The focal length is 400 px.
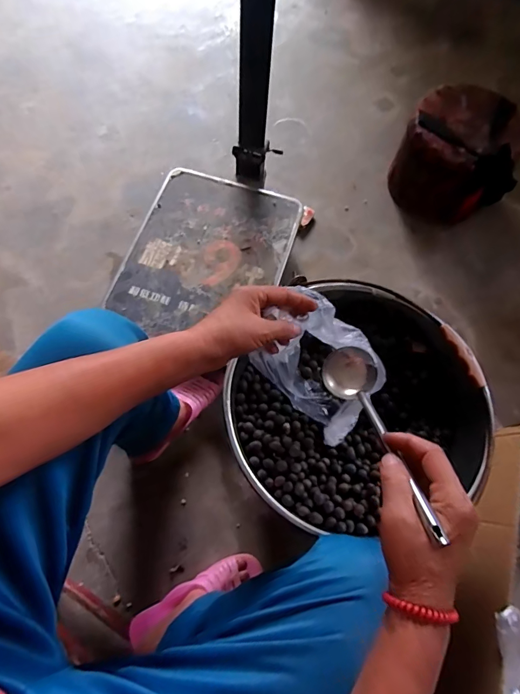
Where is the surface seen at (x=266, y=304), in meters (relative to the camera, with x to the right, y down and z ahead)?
(0.006, -0.044, 0.420)

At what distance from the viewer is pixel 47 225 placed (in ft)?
3.078

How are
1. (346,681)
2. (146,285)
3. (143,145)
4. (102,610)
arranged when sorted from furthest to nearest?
1. (143,145)
2. (146,285)
3. (102,610)
4. (346,681)

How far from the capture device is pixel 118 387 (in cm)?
32.0

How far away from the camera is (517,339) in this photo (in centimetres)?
90.4

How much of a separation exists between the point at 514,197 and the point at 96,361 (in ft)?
3.490

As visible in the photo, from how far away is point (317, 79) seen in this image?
47.78 inches

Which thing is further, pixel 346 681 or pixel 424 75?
pixel 424 75

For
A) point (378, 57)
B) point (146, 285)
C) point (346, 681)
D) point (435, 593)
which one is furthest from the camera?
point (378, 57)

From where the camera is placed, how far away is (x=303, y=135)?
109.5 centimetres

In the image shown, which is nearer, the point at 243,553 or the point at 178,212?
the point at 243,553

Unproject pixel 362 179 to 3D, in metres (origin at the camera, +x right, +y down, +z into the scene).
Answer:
(0.260, -0.425, 1.039)

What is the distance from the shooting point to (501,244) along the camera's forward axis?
3.212 feet

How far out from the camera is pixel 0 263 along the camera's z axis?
887 mm

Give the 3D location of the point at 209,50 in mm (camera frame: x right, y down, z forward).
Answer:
(-157, -893, 1228)

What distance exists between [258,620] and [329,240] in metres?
0.806

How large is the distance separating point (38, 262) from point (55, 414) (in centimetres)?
73.8

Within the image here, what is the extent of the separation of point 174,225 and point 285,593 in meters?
0.712

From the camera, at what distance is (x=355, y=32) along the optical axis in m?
1.290

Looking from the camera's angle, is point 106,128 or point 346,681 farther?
point 106,128

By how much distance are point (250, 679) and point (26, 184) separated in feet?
3.614

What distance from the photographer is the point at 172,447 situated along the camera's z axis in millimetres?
759

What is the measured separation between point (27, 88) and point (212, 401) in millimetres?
1051
